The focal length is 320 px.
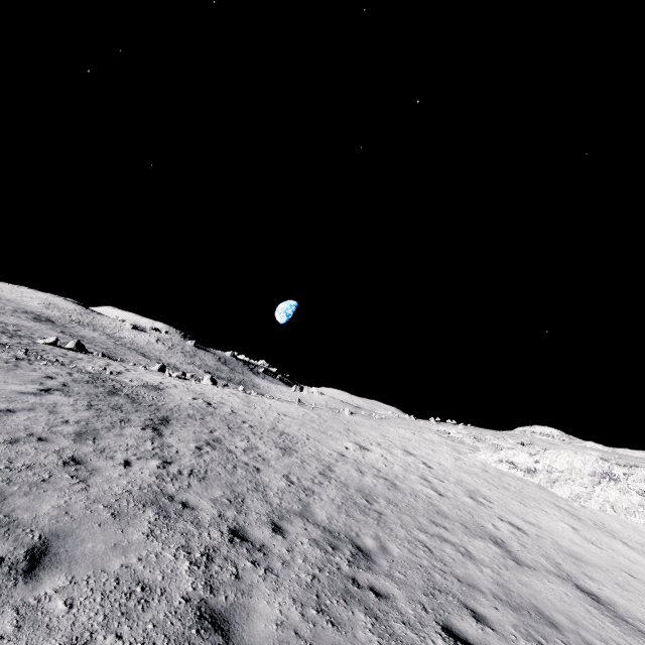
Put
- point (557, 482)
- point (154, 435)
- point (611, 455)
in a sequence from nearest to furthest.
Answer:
point (154, 435), point (557, 482), point (611, 455)

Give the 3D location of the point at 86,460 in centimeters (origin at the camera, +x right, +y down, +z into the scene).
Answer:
(-546, 318, 745)

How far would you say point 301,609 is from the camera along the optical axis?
15.9ft

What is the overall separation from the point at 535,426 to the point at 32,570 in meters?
42.5

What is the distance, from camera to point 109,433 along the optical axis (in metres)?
9.69

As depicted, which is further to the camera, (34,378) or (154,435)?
(34,378)

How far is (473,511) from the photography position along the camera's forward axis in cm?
1223

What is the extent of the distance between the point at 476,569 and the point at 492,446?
16.7m

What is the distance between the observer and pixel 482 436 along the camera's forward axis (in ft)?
81.3

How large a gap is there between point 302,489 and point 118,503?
533 centimetres

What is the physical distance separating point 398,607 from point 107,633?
4542 millimetres

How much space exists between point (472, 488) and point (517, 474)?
5138 millimetres

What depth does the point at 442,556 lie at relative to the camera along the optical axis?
810 centimetres

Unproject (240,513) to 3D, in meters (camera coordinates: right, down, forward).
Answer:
(-1.83, 4.27, 7.20)

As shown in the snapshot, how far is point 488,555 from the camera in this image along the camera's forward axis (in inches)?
349

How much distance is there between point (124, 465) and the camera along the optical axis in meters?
7.83

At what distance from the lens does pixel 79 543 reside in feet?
15.5

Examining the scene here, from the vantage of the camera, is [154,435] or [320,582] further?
[154,435]

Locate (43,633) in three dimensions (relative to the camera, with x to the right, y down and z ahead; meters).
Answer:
(-2.87, 3.20, 3.32)

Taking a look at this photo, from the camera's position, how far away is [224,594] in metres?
4.67

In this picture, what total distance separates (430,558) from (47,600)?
755 centimetres

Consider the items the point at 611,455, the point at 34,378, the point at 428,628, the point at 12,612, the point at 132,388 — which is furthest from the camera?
the point at 611,455

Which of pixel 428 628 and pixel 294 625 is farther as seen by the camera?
pixel 428 628
